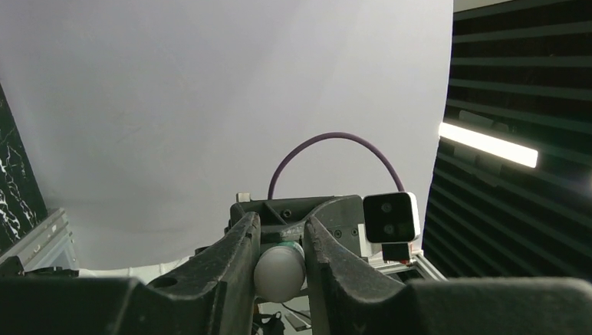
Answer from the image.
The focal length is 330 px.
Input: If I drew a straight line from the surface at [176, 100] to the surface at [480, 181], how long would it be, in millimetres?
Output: 2511
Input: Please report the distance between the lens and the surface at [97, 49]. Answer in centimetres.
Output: 67.4
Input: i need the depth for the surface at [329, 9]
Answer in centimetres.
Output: 72.0
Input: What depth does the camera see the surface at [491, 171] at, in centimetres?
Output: 243.3
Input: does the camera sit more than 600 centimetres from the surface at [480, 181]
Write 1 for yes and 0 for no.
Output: 0
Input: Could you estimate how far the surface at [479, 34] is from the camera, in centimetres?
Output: 237.0
